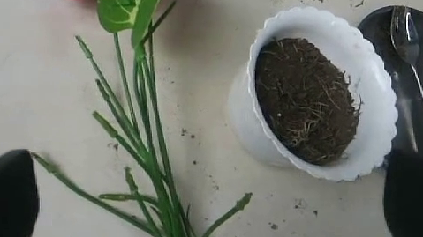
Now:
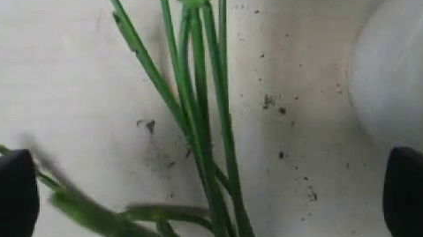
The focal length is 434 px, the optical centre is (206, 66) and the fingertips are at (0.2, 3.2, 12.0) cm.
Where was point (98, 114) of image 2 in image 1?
[85, 140]
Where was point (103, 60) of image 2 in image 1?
[89, 110]
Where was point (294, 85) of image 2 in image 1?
[198, 122]
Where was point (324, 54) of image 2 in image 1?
[213, 104]
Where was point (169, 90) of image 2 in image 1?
[126, 121]
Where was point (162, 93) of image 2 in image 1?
[123, 125]
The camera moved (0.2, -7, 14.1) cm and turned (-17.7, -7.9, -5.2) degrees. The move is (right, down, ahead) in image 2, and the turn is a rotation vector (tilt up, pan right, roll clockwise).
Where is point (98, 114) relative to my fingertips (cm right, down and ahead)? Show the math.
Match in image 1: (85, 140)
Lens distortion: small
With the camera's turn undone = (85, 140) rotated by (17.7, 7.9, 5.2) degrees = (148, -4)
Shift in y = -4 - 114 = -118 px
Pixels from centre = -4 - 66 = -70 px
Depth = (focal length * move down - pixels from centre * move ahead) / shift = (434 * (-7) - (-70) * 14.1) / (-118) = (-3038 - (-987)) / (-118) = -2051 / (-118) = 17.4 cm
Right of the camera = (x - centre x) * depth / focal length = (98 - 206) * 17.4 / 434 = -4.3 cm
Down from the camera = (y - centre y) * depth / focal length = (114 - 66) * 17.4 / 434 = 1.9 cm
From the fingertips = (right, down, depth) - fingertips = (-4.3, 1.9, 17.4) - (0.2, 3.2, 12.0) = (-4.5, -1.3, 5.4) cm
Would the fingertips close on that exact spot? no
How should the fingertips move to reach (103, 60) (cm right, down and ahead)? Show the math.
Match in image 1: (89, 110)
Lens distortion: small
With the camera's turn undone = (89, 110) rotated by (17.7, 7.9, 5.2) degrees = (153, -33)
Shift in y = -33 - 60 = -93 px
Pixels from centre = -33 - 66 = -99 px
Depth = (focal length * move down - pixels from centre * move ahead) / shift = (434 * (-7) - (-99) * 14.1) / (-93) = (-3038 - (-1395.9)) / (-93) = -1642.1 / (-93) = 17.7 cm
Right of the camera = (x - centre x) * depth / focal length = (103 - 206) * 17.7 / 434 = -4.2 cm
Down from the camera = (y - centre y) * depth / focal length = (60 - 66) * 17.7 / 434 = -0.2 cm
From the fingertips = (right, down, depth) - fingertips = (-4.2, -0.2, 17.7) - (0.2, 3.2, 12.0) = (-4.4, -3.4, 5.7) cm
Would the fingertips close on that exact spot? no
